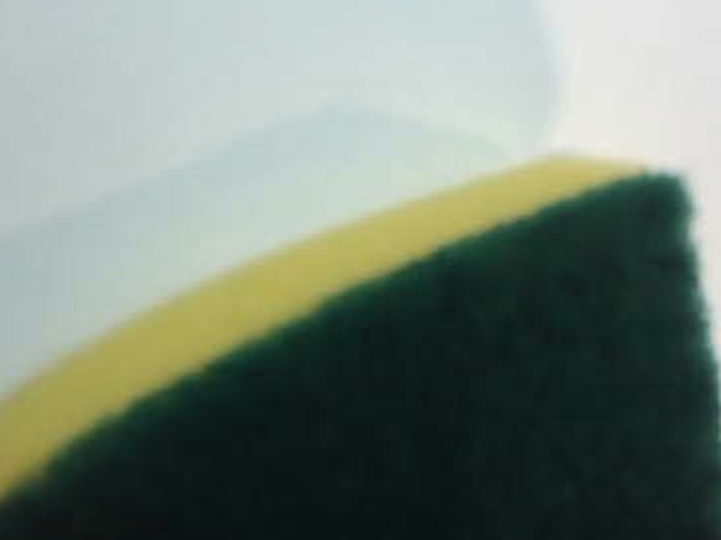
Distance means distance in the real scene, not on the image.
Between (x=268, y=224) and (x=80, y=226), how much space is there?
2.0 centimetres

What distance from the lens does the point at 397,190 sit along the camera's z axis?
0.10 meters

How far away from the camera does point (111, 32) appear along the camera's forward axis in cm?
9.3

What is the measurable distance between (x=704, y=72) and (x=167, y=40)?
68 millimetres

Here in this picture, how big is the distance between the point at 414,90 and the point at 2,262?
0.158ft

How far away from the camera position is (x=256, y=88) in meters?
0.10

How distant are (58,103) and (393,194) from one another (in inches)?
1.45

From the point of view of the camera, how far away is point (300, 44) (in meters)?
0.10

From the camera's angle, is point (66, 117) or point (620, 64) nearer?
point (66, 117)

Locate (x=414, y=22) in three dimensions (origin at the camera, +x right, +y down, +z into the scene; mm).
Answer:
(6, -28, 104)

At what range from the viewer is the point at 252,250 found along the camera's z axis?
99 mm

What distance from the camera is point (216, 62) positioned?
0.10 metres

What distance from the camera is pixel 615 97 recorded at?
0.11 m

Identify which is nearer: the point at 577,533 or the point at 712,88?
the point at 577,533

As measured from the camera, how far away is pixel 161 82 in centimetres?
9.5

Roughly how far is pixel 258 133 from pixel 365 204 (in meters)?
0.01

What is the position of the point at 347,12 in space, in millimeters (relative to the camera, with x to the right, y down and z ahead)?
(-1, -28, 101)

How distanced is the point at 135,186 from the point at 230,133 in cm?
1.2

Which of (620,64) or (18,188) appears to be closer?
(18,188)

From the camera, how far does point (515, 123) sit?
0.11 meters

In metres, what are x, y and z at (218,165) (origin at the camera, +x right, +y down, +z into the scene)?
(-0.015, -0.011, 0.097)
